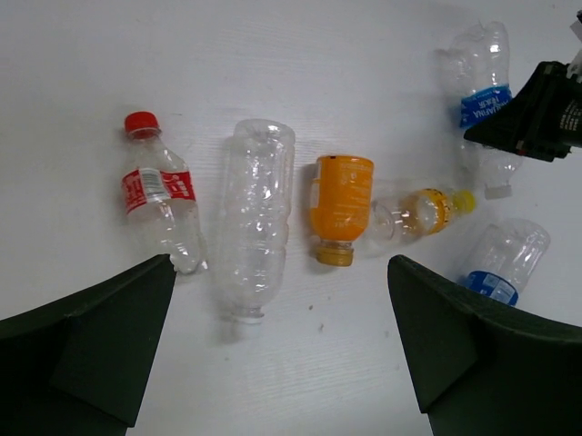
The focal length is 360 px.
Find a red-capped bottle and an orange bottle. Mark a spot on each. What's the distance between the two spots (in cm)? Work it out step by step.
Red-capped bottle: at (159, 205), depth ≈ 29.6 cm
Orange bottle: at (341, 205), depth ≈ 36.1 cm
Difference in the image plane ≈ 16.0 cm
Depth difference = 36.1 − 29.6 = 6.5 cm
Straight-line distance = √(difference in the image plane² + depth difference²) = √(16.0² + 6.5²) = 17.3 cm
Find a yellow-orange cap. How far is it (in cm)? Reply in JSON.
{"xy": [466, 202], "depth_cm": 44.2}
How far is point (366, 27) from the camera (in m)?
0.443
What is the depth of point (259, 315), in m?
0.372
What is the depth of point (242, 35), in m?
0.386
